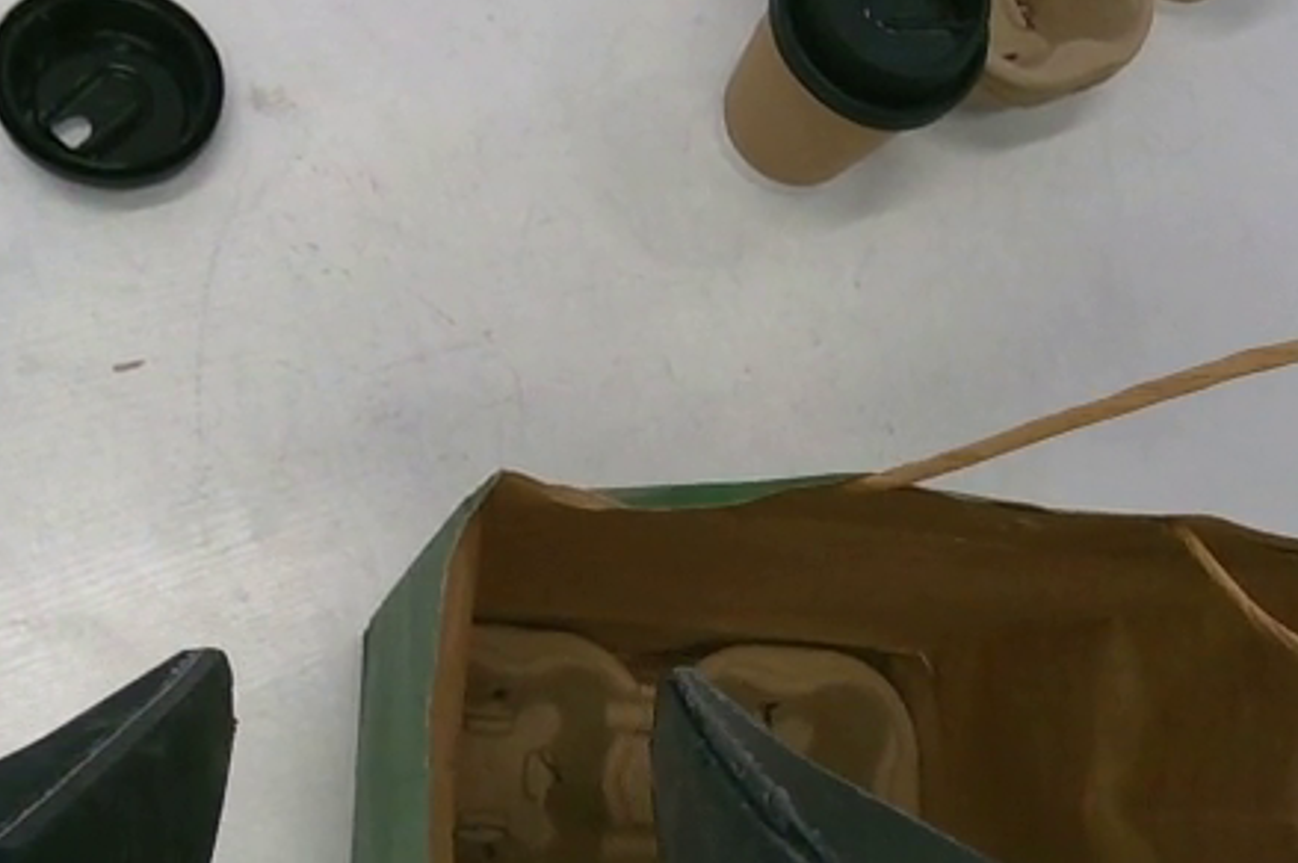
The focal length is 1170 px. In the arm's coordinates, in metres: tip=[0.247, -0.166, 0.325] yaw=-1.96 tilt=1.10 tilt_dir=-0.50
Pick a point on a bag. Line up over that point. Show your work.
Bag: pixel (1122, 722)
Spot straight below the gripper: (305, 752)
Error right in the image ≈ 0.237 m
Error up in the image ≈ 0.008 m
Image right, in the arm's axes = (cos(yaw), sin(yaw)) = (cos(-1.96), sin(-1.96)) = (-0.379, -0.925)
Image up, in the arm's axes = (-sin(yaw), cos(yaw)) = (0.925, -0.379)
Move = error right × image right + error up × image up = 0.237 × (-0.379, -0.925) + 0.008 × (0.925, -0.379) = (-0.082, -0.222) m
Target = tip + move = (0.247, -0.166) + (-0.082, -0.222) = (0.165, -0.388) m
Length of the move = √((-0.082)² + (-0.222)²) = 0.237 m
Already lined up (within 0.02 m)? 0.237 ≥ 0.02, so no
